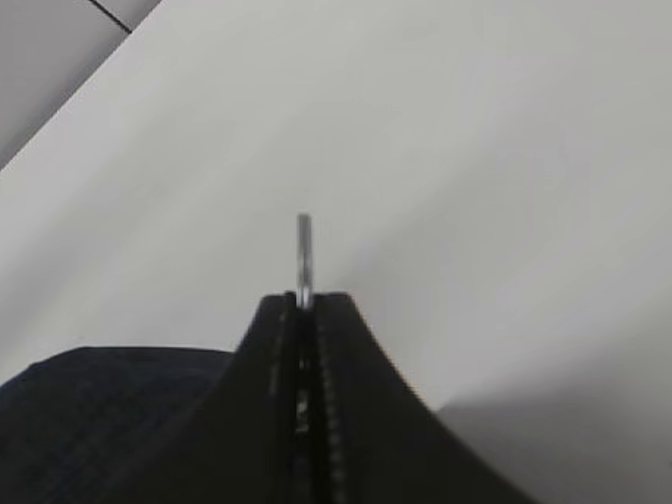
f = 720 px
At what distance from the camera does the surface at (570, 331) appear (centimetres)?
30 centimetres
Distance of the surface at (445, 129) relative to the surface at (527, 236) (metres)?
0.09 metres
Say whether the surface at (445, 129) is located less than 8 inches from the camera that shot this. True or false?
false
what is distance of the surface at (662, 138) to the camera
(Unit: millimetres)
310 millimetres
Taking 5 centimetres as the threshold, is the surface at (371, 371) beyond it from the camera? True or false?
true
